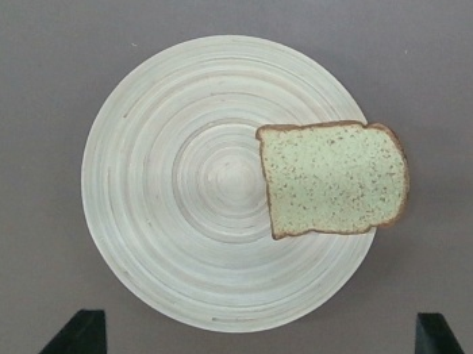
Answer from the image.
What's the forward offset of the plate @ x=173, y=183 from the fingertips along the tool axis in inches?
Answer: 15.1 in
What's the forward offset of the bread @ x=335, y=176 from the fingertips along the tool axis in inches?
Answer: 13.3 in
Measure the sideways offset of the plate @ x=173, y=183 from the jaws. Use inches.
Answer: Left 4.7 in
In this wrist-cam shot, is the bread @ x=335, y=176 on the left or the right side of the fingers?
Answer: Right
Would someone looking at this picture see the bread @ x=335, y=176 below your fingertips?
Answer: No
